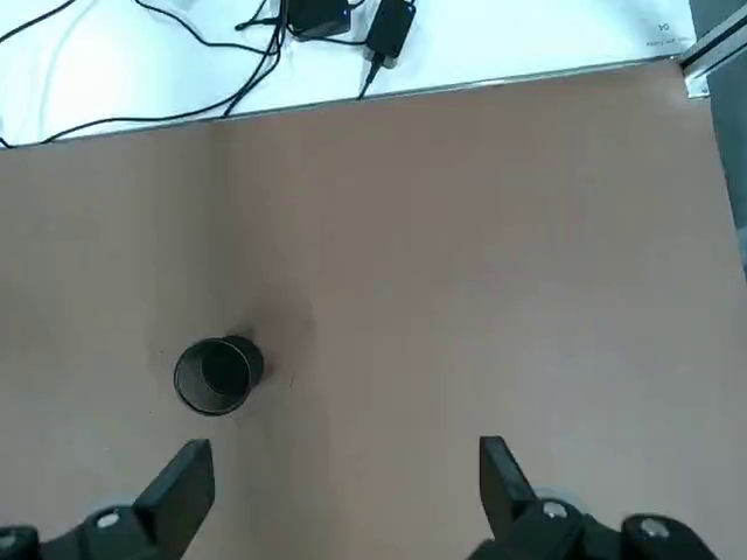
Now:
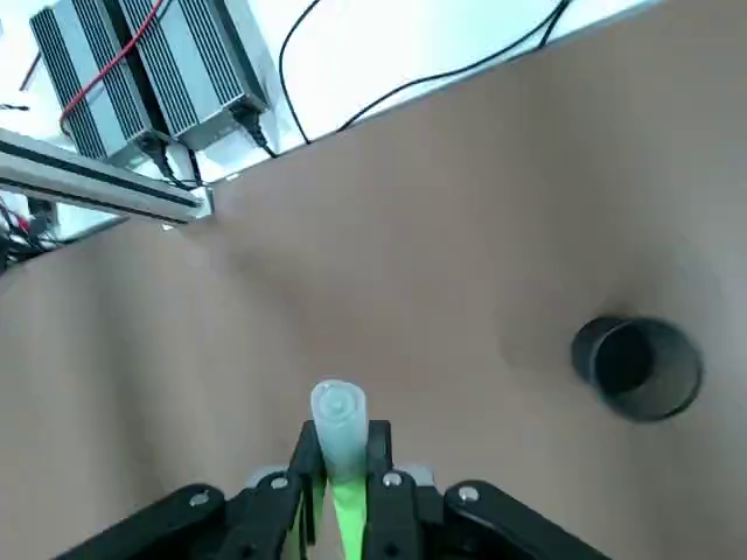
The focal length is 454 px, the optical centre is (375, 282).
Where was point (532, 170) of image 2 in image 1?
[200, 213]
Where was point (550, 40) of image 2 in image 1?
[231, 114]
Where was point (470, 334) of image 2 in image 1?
[128, 338]
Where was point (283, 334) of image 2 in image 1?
out of view
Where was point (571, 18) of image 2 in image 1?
[251, 100]
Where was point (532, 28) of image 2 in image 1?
[221, 100]
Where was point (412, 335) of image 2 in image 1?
[78, 333]
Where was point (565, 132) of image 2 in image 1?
[229, 188]
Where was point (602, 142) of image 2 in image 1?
[254, 202]
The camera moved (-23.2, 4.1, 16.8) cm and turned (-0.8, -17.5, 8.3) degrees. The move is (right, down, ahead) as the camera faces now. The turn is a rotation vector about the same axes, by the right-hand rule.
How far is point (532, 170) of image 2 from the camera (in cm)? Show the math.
Match in image 1: (200, 213)
Lens distortion: small
Corrected for the turn = (200, 213) rotated by (0.8, 17.5, -8.3) degrees = (338, 226)
Disparity in x = 338 - 532 = -194 px
Pixels from centre = 338 - 375 = -37 px
Depth = (focal length × move right - pixels from centre × move ahead) / disparity = (454 × (-23.2) - (-37) × 16.8) / (-194) = (-10532.8 - (-621.6)) / (-194) = -9911.2 / (-194) = 51.1 cm
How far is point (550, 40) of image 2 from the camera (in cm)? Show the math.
Match in image 1: (231, 114)
Lens distortion: small
Corrected for the turn = (231, 114) rotated by (0.8, 17.5, -8.3) degrees = (352, 128)
Disparity in x = 352 - 550 = -198 px
Pixels from centre = 352 - 375 = -23 px
Depth = (focal length × move right - pixels from centre × move ahead) / disparity = (454 × (-23.2) - (-23) × 16.8) / (-198) = (-10532.8 - (-386.4)) / (-198) = -10146.4 / (-198) = 51.2 cm
